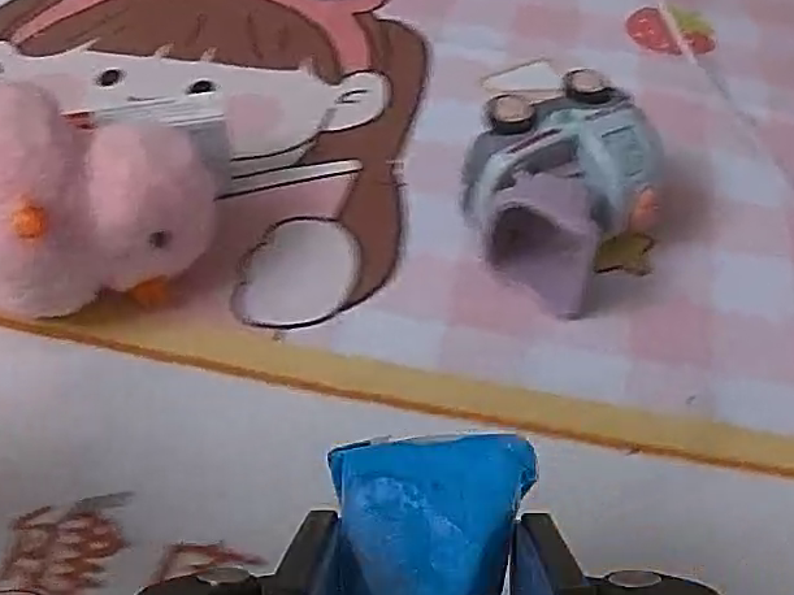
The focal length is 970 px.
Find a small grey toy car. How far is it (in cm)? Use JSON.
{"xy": [568, 176], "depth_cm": 27.4}
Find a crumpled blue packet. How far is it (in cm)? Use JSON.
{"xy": [432, 548], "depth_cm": 13.5}
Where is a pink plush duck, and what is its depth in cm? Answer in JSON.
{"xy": [65, 211], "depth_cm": 23.4}
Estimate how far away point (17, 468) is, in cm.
23.3
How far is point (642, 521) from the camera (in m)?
0.236
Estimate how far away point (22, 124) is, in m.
0.241
